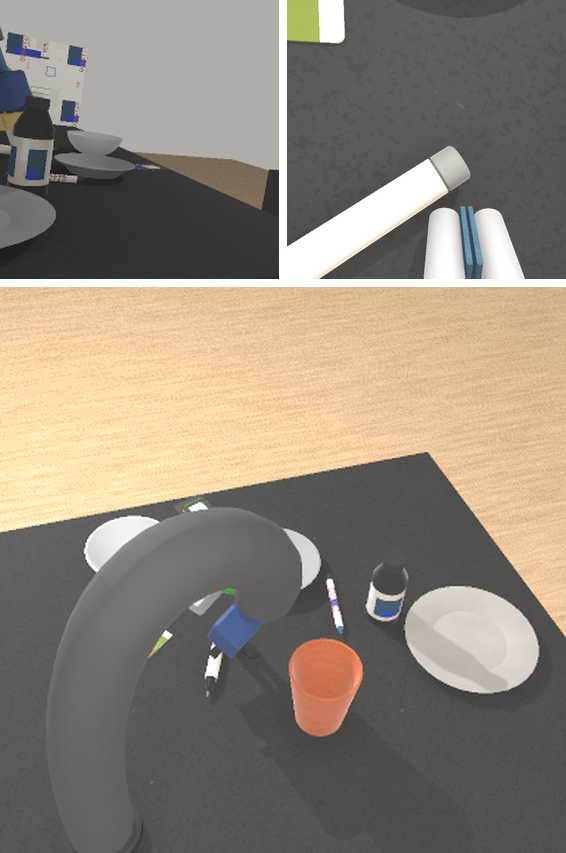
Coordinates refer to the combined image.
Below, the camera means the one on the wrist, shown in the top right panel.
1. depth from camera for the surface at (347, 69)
About 9cm
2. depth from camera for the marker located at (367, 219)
About 7cm
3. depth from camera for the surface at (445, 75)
About 9cm
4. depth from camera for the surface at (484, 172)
About 9cm
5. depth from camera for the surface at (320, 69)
About 8cm
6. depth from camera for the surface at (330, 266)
About 7cm
